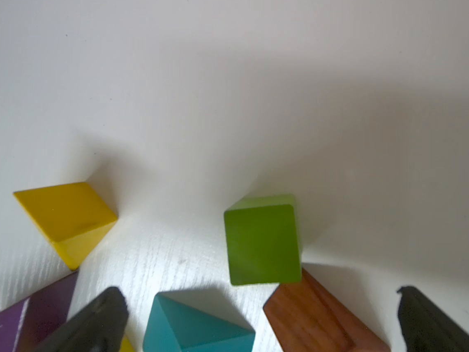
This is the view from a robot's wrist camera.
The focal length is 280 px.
Q1. How far should I advance the hand so its fingertips are level with the teal wedge @ (198, 346)? [cm]
A1. The gripper's remaining advance to be level with the teal wedge @ (198, 346) is 1.1 cm.

Q2. Relative to my gripper, is the teal wedge @ (198, 346) on the left or the right?
A2. The teal wedge @ (198, 346) is positioned to the gripper's left.

Q3. aligned with the brown wedge @ (326, 336) within 1.8 cm?
A3. no

Q4. If the hand keeps moving straight where it points, how far until the fingertips are level with the brown wedge @ (326, 336)? [cm]
A4. Moving straight along its axis, the tool tip reaches the level of the brown wedge @ (326, 336) after 1.0 cm.

